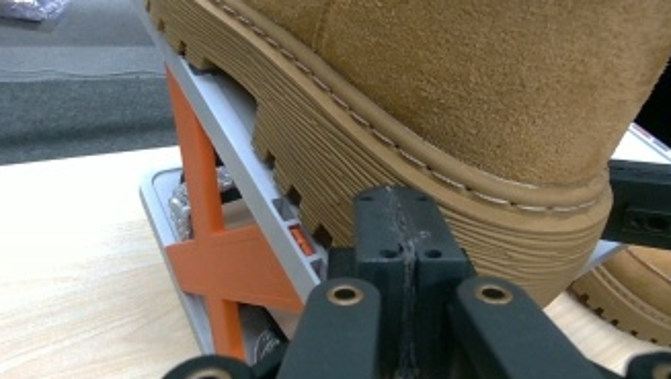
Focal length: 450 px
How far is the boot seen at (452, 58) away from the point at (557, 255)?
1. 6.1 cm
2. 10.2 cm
1. 6.1 cm
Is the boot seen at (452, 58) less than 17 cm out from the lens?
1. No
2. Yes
2. Yes
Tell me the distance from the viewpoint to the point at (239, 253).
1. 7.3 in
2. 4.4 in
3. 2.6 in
1. 7.3 in
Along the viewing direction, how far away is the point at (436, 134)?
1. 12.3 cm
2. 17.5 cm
1. 12.3 cm
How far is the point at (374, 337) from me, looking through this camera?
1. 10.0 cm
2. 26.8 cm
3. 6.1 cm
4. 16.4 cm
3. 6.1 cm
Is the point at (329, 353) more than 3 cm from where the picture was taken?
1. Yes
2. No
1. Yes
